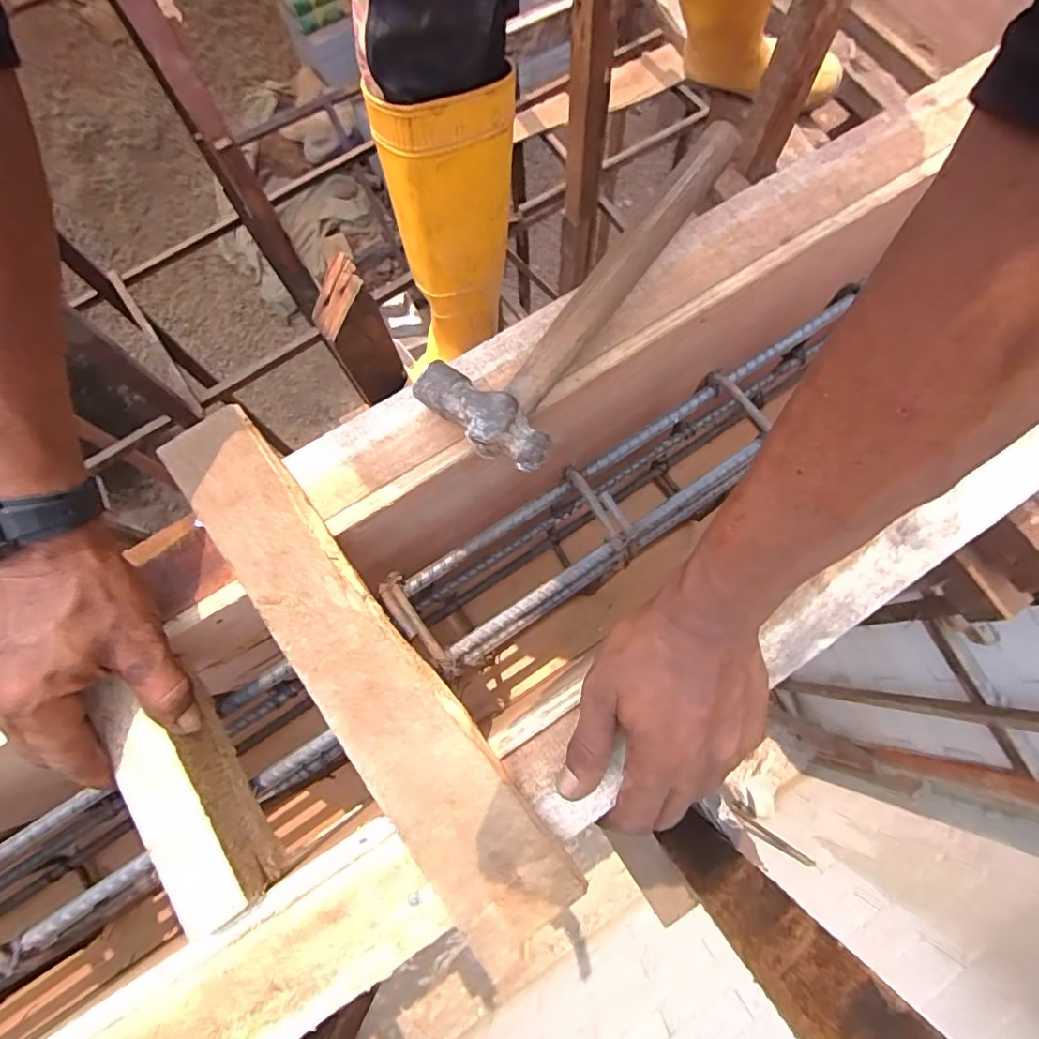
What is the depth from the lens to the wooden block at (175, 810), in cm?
31.6
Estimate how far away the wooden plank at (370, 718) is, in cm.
31.1
